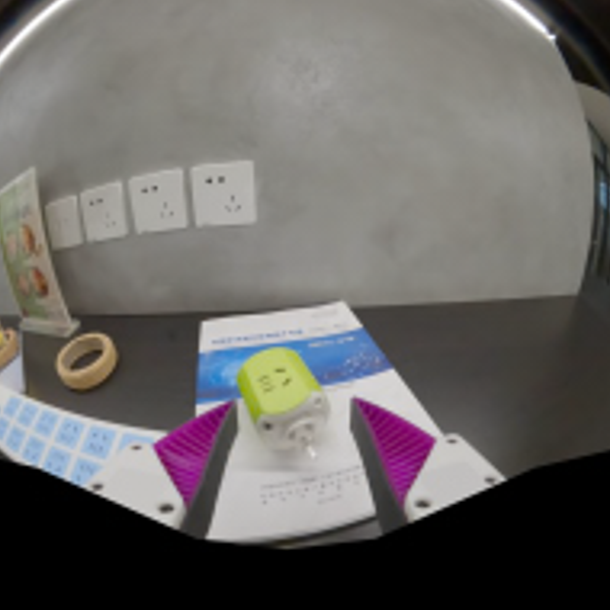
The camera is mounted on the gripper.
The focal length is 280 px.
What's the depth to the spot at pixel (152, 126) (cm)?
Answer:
Somewhere near 29.0 centimeters.
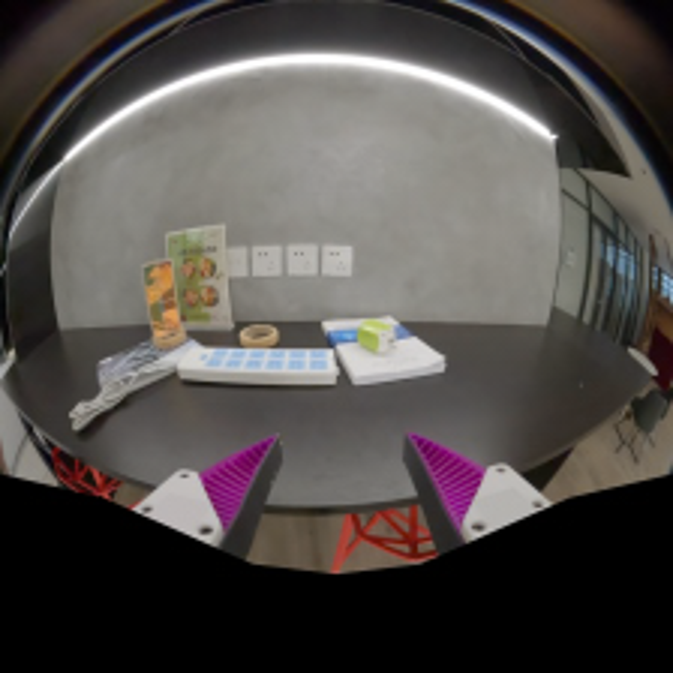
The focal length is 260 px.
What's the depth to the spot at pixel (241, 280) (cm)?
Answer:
Somewhere near 73.8 centimeters.
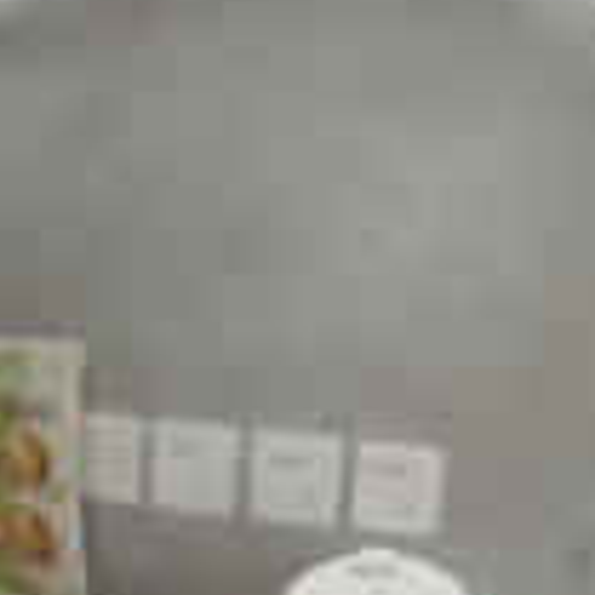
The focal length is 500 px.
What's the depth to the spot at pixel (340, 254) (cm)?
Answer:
Somewhere near 49.2 centimeters.
